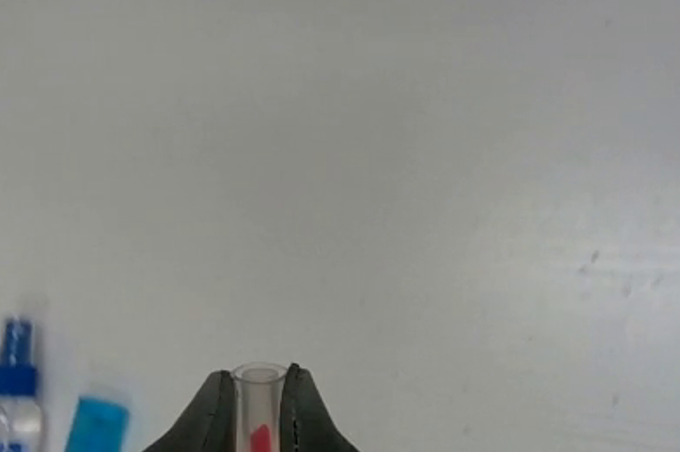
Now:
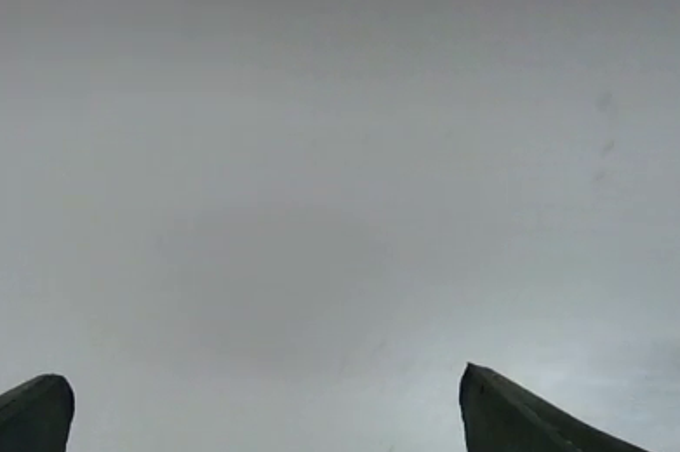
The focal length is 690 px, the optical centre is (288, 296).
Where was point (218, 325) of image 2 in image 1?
[366, 237]
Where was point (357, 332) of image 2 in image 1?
[559, 235]
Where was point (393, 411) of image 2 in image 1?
[619, 341]
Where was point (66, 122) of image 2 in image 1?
out of view
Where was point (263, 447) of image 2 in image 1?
[441, 394]
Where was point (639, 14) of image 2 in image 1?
out of view
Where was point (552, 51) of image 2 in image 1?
out of view
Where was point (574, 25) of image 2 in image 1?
out of view
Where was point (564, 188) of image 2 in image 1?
out of view
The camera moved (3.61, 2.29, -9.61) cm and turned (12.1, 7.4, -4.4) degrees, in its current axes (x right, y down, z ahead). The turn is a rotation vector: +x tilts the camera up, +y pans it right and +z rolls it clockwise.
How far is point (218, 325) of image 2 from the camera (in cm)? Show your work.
In image 1: (366, 237)
Lens distortion: small
Corrected for the turn = (366, 237) rotated by (-12.1, -7.4, 4.4) degrees = (275, 386)
Shift in y = 386 - 325 = 61 px
Pixels from centre = 386 - 296 = 90 px
Depth = (focal length * move down - pixels from centre * move ahead) / shift = (690 * 2.29 - 90 * (-9.61)) / 61 = (1580.1 - (-864.9)) / 61 = 2445 / 61 = 40.1 cm
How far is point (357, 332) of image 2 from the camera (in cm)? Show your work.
In image 1: (559, 235)
Lens distortion: small
Corrected for the turn = (559, 235) rotated by (-12.1, -7.4, 4.4) degrees = (460, 398)
Shift in x = 460 - 357 = 103 px
Pixels from centre = 460 - 288 = 172 px
Depth = (focal length * move right - pixels from centre * move ahead) / shift = (690 * 3.61 - 172 * (-9.61)) / 103 = (2490.9 - (-1652.92)) / 103 = 4143.82 / 103 = 40.2 cm
